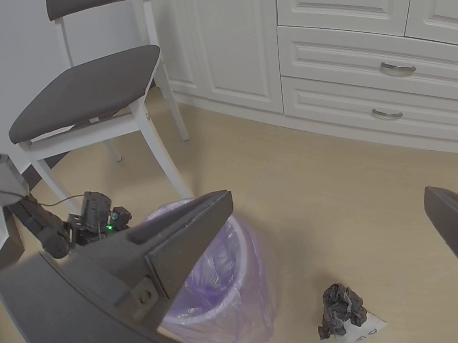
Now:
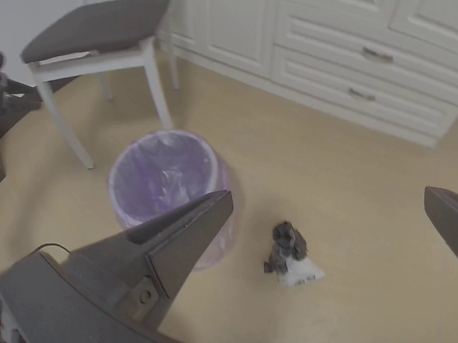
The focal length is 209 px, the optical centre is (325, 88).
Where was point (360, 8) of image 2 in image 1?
[370, 20]
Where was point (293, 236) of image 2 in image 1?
[348, 301]
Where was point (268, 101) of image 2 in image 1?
[285, 137]
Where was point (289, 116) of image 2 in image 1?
[311, 150]
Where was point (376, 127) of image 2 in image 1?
[406, 144]
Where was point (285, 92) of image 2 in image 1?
[301, 125]
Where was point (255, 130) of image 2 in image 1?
[277, 173]
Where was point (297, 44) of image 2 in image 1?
[306, 71]
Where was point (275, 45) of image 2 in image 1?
[282, 77]
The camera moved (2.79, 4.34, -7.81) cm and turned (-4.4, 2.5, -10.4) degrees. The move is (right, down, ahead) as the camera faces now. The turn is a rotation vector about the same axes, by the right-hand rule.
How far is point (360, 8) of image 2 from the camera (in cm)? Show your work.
Same point in image 1: (370, 20)
Lens distortion: small
Without the rotation = (370, 20) rotated by (4.4, -2.5, 10.4) degrees = (375, 11)
Shift in x = 375 - 360 = 15 px
Pixels from centre = 375 - 325 = 50 px
Depth = (focal length * move right - pixels from centre * move ahead) / shift = (209 * 2.79 - 50 * (-7.81)) / 15 = (583.11 - (-390.5)) / 15 = 973.61 / 15 = 64.9 cm
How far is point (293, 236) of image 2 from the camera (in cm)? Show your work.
Same point in image 1: (348, 301)
Lens distortion: too large to triangulate
Depth by eye ~ 36.2 cm
